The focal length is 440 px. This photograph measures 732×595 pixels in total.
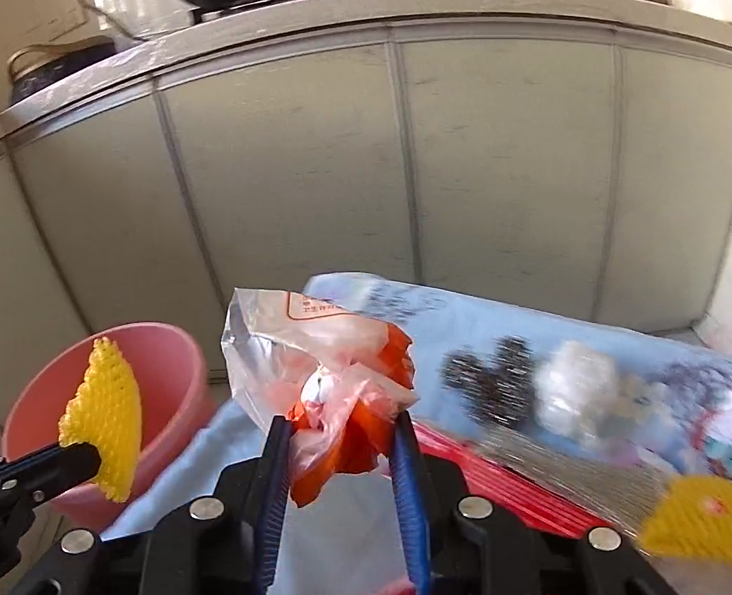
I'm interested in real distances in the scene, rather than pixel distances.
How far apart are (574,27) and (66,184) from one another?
0.974 m

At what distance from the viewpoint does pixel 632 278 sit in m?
0.832

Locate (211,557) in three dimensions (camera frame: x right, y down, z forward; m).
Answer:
(-0.027, 0.047, 0.064)

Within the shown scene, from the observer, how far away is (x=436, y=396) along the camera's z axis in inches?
12.26

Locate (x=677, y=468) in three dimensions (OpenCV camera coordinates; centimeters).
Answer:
(21.3, 11.2, 22.1)

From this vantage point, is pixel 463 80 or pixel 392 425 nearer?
pixel 392 425

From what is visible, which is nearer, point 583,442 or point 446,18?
point 583,442

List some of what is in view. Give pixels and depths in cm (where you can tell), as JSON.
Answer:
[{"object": "crumpled clear-and-orange plastic bag", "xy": [317, 357]}, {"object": "yellow foam net", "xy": [112, 414]}, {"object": "pink bucket", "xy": [169, 372], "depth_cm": 42.9}]

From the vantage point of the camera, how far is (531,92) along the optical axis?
62.8cm

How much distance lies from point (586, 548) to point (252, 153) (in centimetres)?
73.0

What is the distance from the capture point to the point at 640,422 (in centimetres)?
25.9

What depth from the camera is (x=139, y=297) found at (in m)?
0.855

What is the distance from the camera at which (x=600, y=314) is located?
88.7cm

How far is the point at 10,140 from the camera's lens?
2.057ft

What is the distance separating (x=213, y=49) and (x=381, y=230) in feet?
1.404

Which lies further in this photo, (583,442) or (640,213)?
(640,213)

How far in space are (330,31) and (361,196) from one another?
288 mm

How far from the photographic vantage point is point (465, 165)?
0.707m
